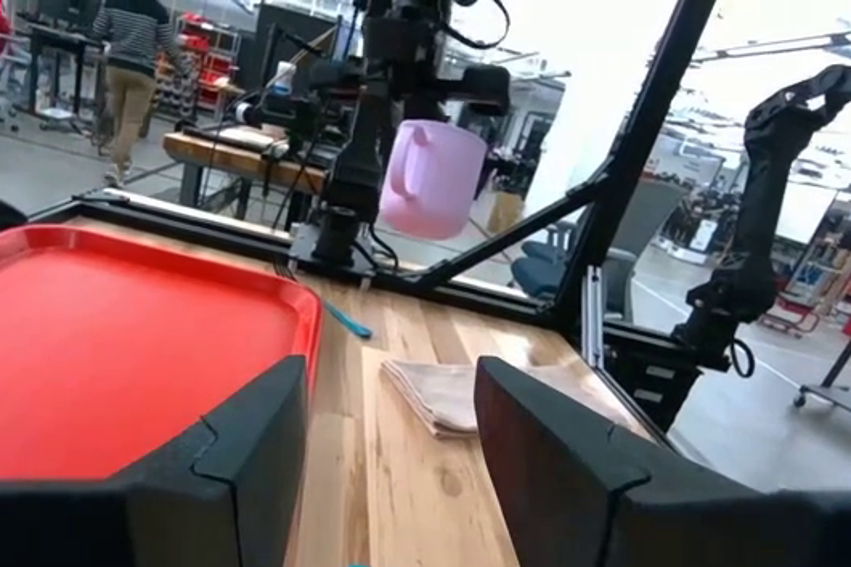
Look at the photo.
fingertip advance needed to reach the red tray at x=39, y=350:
271 mm
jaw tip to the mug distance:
358 mm
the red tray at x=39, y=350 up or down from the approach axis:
down
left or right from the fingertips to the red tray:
left
